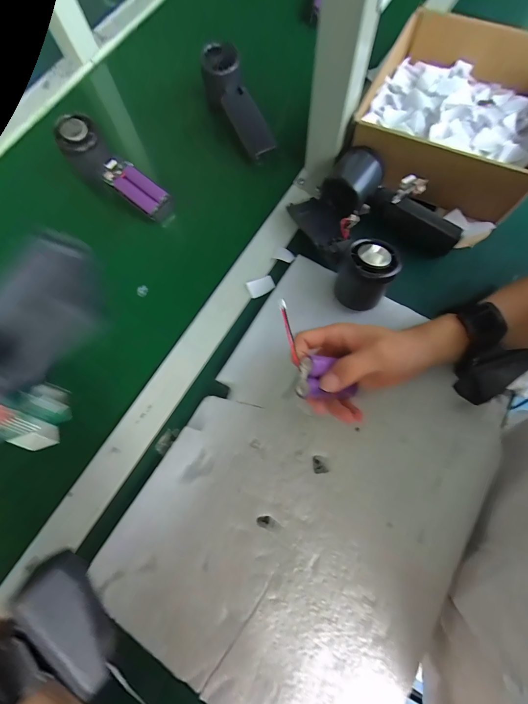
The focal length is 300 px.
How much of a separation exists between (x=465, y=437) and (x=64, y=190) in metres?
0.69

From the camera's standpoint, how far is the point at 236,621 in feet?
0.87

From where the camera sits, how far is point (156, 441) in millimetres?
322

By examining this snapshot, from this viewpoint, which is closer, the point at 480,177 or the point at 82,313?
the point at 480,177

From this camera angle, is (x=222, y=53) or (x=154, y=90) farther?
(x=154, y=90)

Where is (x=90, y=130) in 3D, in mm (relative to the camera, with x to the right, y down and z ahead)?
(-216, -276, 379)

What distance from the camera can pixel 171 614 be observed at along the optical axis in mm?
267

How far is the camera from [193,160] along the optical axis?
23.89 inches

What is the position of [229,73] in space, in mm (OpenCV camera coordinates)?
(-46, -372, 405)

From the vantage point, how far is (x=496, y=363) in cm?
27.8

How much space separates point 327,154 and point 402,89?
12.6 centimetres

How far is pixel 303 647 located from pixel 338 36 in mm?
536

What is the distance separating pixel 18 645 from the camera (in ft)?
0.52

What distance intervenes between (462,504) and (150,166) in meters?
0.78

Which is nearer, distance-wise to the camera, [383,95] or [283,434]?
[283,434]

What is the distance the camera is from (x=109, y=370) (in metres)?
0.62

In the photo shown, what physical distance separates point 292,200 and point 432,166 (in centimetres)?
16.0

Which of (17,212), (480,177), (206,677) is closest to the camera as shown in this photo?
(206,677)

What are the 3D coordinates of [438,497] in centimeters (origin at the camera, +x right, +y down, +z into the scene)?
(16.1, 13.5, 28.2)

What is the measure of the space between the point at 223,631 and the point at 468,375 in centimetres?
31.4

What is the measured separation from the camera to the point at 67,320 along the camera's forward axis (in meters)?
0.58

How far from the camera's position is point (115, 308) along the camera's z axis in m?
0.60

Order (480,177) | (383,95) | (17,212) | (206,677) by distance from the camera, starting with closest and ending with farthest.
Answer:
(206,677) < (480,177) < (383,95) < (17,212)
